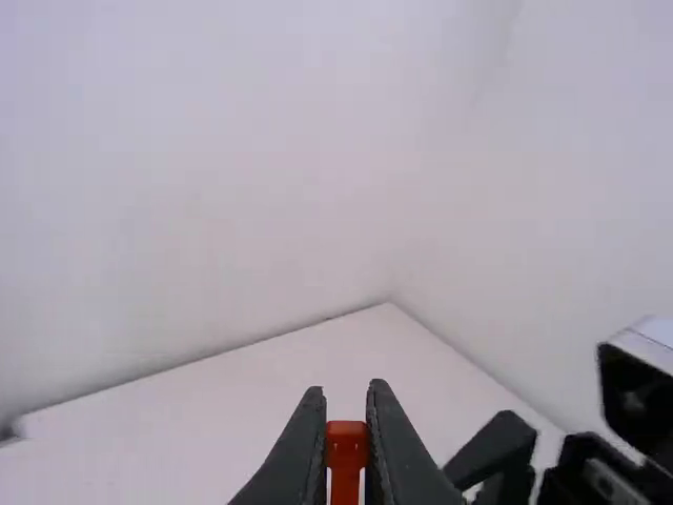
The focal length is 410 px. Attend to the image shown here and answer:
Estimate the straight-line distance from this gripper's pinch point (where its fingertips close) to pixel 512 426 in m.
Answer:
0.110

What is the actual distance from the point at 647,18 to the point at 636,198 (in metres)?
0.294

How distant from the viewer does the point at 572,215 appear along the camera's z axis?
76.4 cm

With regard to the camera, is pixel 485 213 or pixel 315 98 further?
pixel 485 213

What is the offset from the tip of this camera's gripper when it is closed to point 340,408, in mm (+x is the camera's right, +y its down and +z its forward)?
(-9, 204, 547)

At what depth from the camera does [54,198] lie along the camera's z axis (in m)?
0.381

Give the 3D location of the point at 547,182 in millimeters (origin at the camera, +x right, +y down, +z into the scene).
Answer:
(389, -143, 788)

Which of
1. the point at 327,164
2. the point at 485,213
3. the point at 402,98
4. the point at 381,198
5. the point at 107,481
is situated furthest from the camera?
the point at 485,213

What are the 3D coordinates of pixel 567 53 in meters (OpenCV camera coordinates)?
(0.409, -0.375, 0.749)

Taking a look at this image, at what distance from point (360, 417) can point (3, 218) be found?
51.6cm

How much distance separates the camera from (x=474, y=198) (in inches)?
34.66

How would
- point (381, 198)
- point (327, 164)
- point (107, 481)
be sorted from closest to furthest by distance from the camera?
point (107, 481), point (327, 164), point (381, 198)

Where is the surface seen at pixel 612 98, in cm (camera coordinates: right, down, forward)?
(46.7, -27.7, 71.1)

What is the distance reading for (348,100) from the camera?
0.601 metres

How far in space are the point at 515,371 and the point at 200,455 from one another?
2.125ft

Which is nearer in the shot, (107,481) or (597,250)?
(107,481)

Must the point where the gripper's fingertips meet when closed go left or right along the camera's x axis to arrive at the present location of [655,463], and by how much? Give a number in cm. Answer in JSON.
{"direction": "right", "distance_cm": 10.4}

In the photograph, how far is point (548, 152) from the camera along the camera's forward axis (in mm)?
783

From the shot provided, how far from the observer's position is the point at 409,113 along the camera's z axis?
28.65 inches

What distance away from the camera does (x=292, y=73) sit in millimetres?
506

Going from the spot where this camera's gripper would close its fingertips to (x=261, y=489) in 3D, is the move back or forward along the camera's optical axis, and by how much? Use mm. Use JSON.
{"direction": "back", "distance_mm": 40}

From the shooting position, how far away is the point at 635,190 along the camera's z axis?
2.296 ft

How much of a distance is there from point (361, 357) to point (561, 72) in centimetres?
65.4

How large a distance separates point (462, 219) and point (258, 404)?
575 millimetres

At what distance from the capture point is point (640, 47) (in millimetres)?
680

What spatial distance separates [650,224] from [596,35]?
34.6cm

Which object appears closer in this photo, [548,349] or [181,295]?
[181,295]
